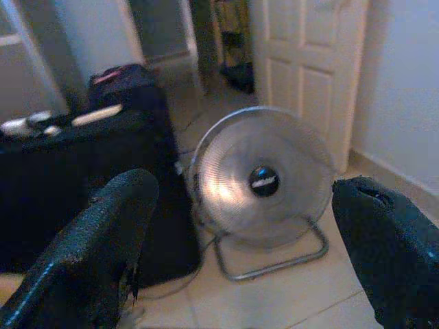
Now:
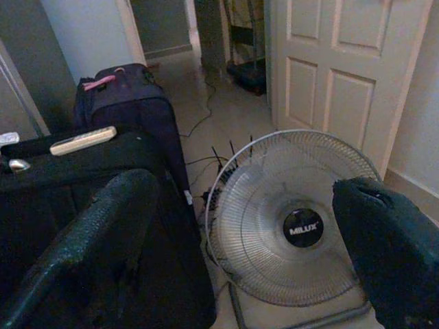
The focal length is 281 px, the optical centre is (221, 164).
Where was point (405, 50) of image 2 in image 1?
[352, 46]
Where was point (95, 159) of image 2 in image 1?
[105, 125]
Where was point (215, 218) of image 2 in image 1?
[196, 176]
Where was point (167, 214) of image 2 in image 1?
[157, 166]
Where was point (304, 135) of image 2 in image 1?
[263, 110]
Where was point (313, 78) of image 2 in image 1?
[288, 74]
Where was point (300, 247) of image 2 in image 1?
[262, 196]
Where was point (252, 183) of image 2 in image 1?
[226, 147]
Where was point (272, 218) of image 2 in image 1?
[240, 174]
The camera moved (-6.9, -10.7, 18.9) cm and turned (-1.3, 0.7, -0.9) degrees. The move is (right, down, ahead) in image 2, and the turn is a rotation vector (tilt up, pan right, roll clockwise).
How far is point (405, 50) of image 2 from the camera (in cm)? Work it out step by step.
In image 1: (352, 46)
Lens distortion: small
With the camera's turn undone = (352, 46) rotated by (1.3, -0.7, 0.9) degrees = (351, 41)
Shift in x = 351 − 405 = -54 px
Pixels from centre = 351 − 221 = 130 px
Depth = (focal length × move right − pixels from centre × move ahead) ÷ shift = (281 × (-6.9) − 130 × 18.9) ÷ (-54) = (-1938.9 − 2457) ÷ (-54) = -4395.9 ÷ (-54) = 81.4 cm
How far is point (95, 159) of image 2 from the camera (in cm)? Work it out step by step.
In image 1: (105, 125)
Lens distortion: small
With the camera's turn undone = (105, 125) rotated by (1.3, -0.7, 0.9) degrees = (101, 116)
Shift in y = 116 − 159 = -43 px
Pixels from centre = 116 − 164 = -48 px
Depth = (focal length × move down − pixels from centre × move ahead) ÷ shift = (281 × (-10.7) − (-48) × 18.9) ÷ (-43) = (-3006.7 − (-907.2)) ÷ (-43) = -2099.5 ÷ (-43) = 48.8 cm
